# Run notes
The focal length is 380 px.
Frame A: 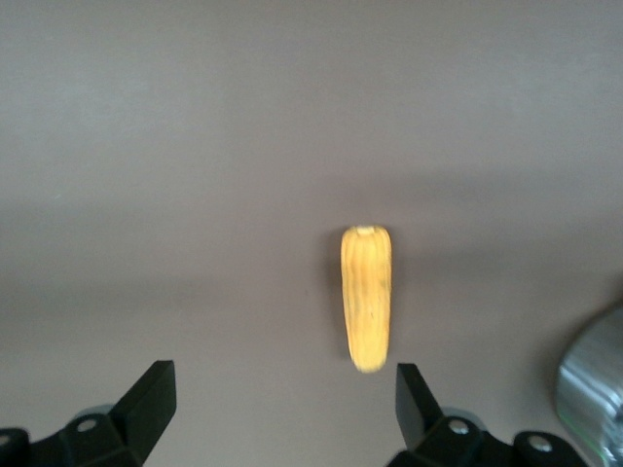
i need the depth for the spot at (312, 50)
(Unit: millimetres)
348
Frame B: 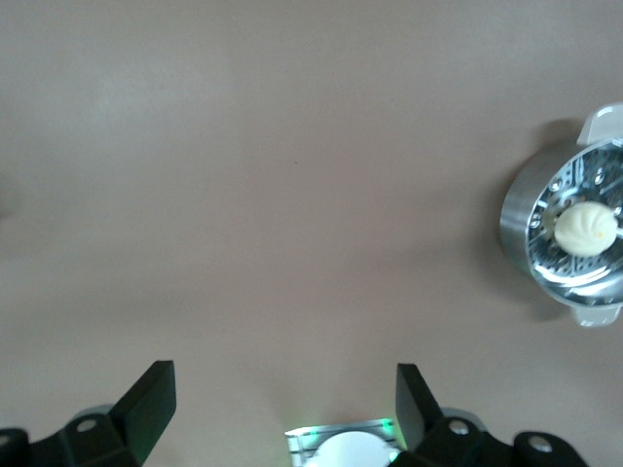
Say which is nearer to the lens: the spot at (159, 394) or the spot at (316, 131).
spot at (159, 394)
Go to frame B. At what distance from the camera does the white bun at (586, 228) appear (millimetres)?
537
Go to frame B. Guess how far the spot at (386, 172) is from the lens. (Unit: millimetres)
549
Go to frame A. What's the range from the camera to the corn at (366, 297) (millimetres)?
364
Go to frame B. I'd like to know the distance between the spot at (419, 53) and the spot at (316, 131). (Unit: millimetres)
171
